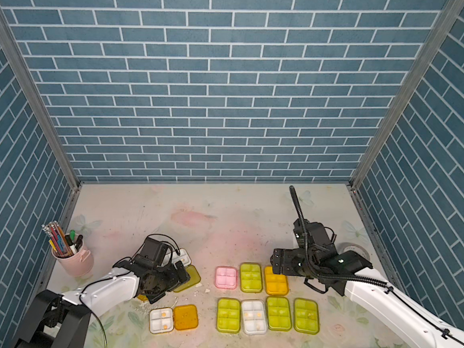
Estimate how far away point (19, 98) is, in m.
0.91
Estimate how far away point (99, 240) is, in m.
1.06
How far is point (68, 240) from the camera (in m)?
0.92
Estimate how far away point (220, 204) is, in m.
1.17
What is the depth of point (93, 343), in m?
0.83
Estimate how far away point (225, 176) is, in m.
1.26
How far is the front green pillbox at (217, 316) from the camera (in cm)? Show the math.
Endpoints: (217, 300), (217, 331)
Actual size ≈ 9.1 cm
Size in pixels = 331 - 300 = 31 px
Focal length ≈ 290 px
Depth = focal length · actual size / size in pixels = 290 · 9.1 / 31 = 85.1 cm
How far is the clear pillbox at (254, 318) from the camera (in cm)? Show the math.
Endpoints: (254, 299), (254, 336)
Actual size ≈ 10.5 cm
Size in pixels = 336 - 299 = 37 px
Depth = focal length · actual size / size in pixels = 290 · 10.5 / 37 = 82.3 cm
